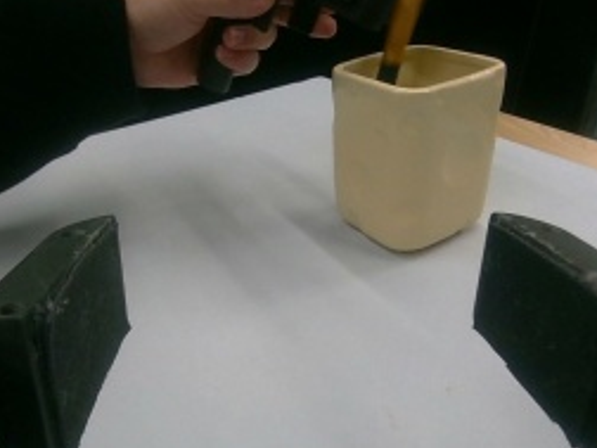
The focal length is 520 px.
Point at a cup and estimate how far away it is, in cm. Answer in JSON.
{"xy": [413, 157], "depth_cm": 29.6}
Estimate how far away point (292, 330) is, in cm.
29.2
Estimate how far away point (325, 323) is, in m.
0.294
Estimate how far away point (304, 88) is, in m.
0.672
